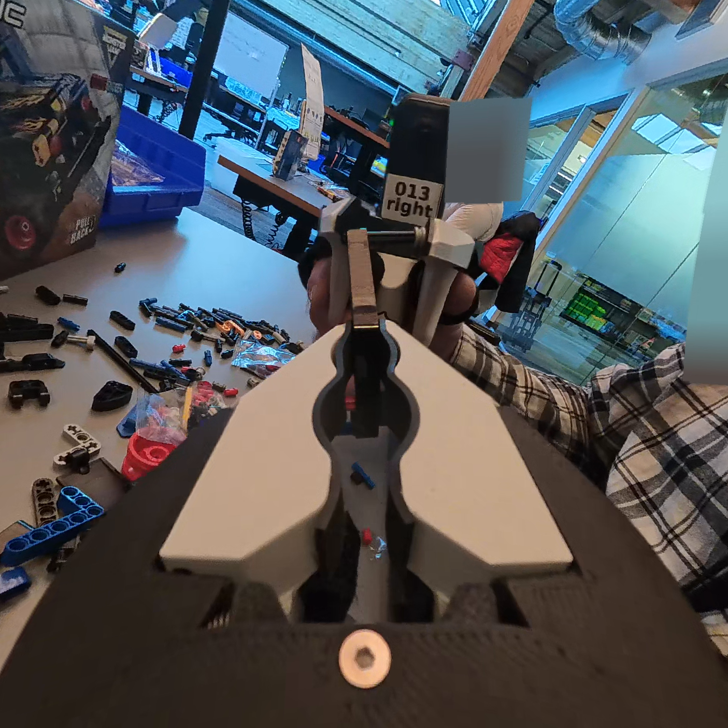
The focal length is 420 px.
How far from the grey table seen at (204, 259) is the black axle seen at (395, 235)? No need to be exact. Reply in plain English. Going straight from the black axle seen at (395, 235) to the grey table seen at (204, 259) covers 41 cm.
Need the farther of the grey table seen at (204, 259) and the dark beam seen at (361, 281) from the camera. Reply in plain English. Between the grey table seen at (204, 259) and the dark beam seen at (361, 281), the more distant from the lens is the grey table.
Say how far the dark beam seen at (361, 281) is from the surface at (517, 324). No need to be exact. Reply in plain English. The actual distance between the dark beam seen at (361, 281) and the surface at (517, 324) is close to 455 cm.
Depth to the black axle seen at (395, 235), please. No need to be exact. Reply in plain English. Seen from the camera, the black axle seen at (395, 235) lies at a depth of 19 cm.
